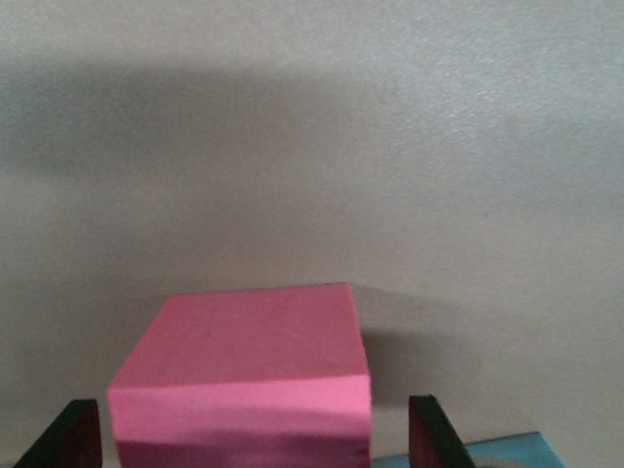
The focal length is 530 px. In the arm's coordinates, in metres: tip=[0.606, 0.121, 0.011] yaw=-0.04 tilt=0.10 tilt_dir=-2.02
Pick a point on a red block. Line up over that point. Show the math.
Red block: at (239, 388)
Where the gripper would land: (255, 404)
Error right in the picture ~ 0.001 m
Error up in the picture ~ 0.029 m
Picture right, in the arm's axes = (cos(yaw), sin(yaw)) = (cos(-0.04), sin(-0.04)) = (0.999, -0.040)
Picture up, in the arm's axes = (-sin(yaw), cos(yaw)) = (0.040, 0.999)
Move = error right * picture right + error up * picture up = 0.001 * (0.999, -0.040) + 0.029 * (0.040, 0.999) = (0.002, 0.029) m
Target = tip + move = (0.606, 0.121) + (0.002, 0.029) = (0.608, 0.150) m
Distance to move = sqrt(0.002**2 + 0.029**2) = 0.029 m
Lined up to begin with (within 0.02 m)? 0.029 >= 0.02, so no
